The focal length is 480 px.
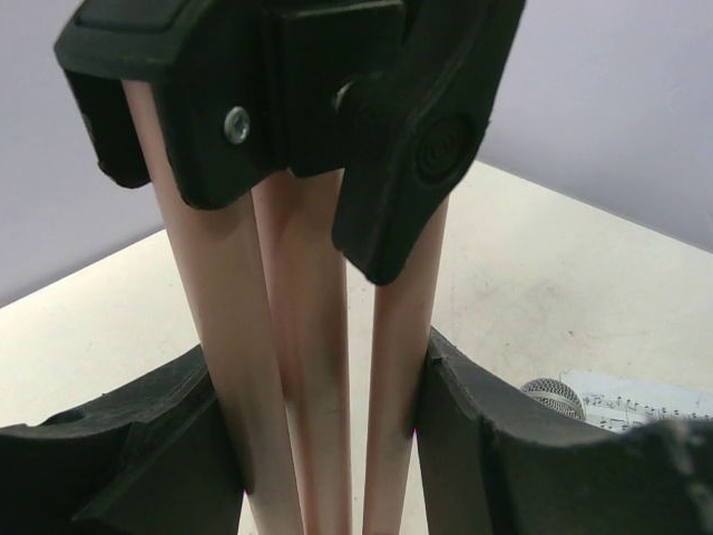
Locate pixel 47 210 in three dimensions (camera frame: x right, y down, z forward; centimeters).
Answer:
(-29.9, -5.5, 45.8)

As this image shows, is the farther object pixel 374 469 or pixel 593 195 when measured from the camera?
pixel 593 195

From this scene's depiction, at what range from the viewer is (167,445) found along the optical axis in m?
0.072

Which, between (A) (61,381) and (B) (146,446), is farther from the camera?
(A) (61,381)

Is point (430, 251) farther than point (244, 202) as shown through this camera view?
Yes

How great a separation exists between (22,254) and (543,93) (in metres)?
0.640

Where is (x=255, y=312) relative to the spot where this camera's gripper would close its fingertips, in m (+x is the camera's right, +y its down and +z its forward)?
(-0.010, -0.011, -0.067)

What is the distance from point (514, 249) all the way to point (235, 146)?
517 millimetres

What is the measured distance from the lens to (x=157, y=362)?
415 millimetres

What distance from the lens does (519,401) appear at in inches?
3.28

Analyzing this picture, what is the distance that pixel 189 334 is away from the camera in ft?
1.445

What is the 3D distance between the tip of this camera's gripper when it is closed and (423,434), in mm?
52

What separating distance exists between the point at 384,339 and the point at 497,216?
0.519m

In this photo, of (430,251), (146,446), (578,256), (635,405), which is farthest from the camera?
(578,256)

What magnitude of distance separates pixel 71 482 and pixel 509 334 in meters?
0.432

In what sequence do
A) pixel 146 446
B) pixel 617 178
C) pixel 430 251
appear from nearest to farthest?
pixel 146 446 < pixel 430 251 < pixel 617 178

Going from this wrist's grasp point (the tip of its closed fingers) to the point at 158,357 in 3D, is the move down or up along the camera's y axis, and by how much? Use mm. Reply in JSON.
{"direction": "down", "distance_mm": 60}

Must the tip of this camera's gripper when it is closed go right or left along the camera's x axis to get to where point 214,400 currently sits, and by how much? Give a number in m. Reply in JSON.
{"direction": "left", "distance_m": 0.020}

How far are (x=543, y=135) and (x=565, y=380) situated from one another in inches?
15.47

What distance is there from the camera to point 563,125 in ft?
2.116

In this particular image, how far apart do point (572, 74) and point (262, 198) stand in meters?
0.639

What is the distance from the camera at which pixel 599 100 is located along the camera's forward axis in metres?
0.599

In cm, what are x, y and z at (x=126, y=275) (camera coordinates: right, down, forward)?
(-24.1, 0.9, 49.9)

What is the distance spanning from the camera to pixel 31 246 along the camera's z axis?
0.463 meters

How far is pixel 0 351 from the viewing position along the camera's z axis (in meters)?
0.420

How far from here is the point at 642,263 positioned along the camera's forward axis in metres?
0.524

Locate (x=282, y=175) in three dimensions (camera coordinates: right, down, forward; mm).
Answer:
(-12, -15, 81)
